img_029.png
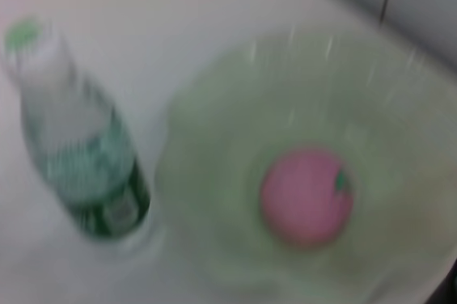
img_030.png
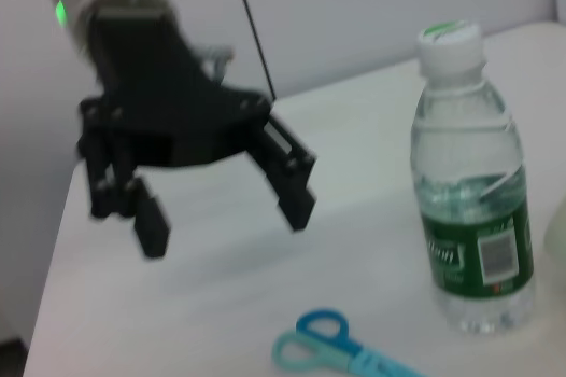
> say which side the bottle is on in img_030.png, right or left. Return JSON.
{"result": "right"}
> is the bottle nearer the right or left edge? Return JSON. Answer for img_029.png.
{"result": "left"}
